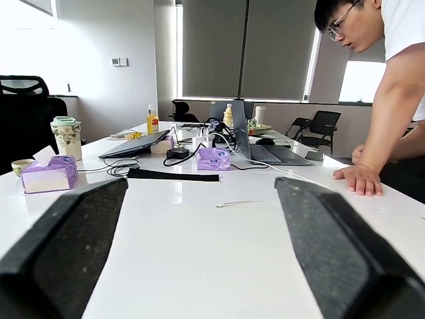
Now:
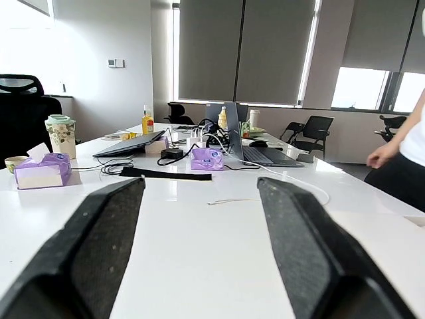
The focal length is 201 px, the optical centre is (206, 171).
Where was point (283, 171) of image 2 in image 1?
[289, 169]
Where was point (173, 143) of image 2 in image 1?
[178, 142]
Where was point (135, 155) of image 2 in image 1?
[140, 155]
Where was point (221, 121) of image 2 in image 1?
[227, 119]
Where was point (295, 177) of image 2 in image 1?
[304, 176]
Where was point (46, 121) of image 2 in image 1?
[51, 123]
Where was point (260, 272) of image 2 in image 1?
[274, 281]
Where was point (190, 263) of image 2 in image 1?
[200, 271]
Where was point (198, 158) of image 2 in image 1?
[205, 158]
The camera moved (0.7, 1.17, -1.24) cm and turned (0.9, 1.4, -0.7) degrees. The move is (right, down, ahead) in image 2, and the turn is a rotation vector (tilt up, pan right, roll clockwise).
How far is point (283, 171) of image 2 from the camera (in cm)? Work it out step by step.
Match in image 1: (289, 169)
Lens distortion: small
Without the rotation = (289, 169) rotated by (-0.9, -1.4, 0.7) degrees = (283, 173)
Disparity in y = 173 − 171 = 2 px, too small to triangulate
Estimated depth ≈ 74.9 cm
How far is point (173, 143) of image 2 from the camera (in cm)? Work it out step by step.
Match in image 1: (178, 142)
Lens distortion: small
Without the rotation = (178, 142) rotated by (-0.9, -1.4, 0.7) degrees = (173, 145)
Disparity in y = 145 − 143 = 2 px, too small to triangulate
Estimated depth ≈ 105.6 cm
